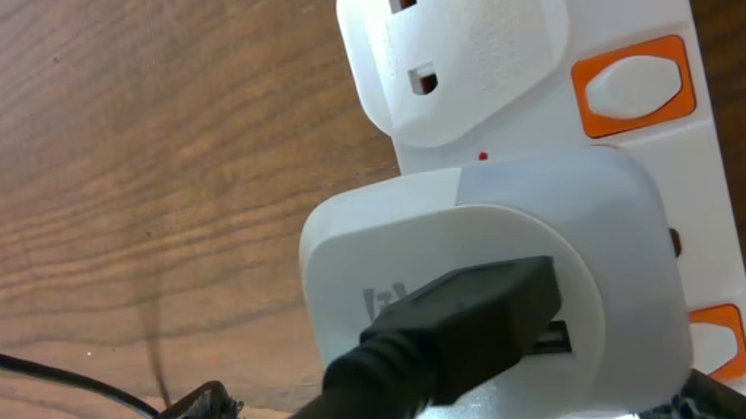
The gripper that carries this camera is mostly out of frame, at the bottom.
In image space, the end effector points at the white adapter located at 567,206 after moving up.
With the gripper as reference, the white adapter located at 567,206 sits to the right.
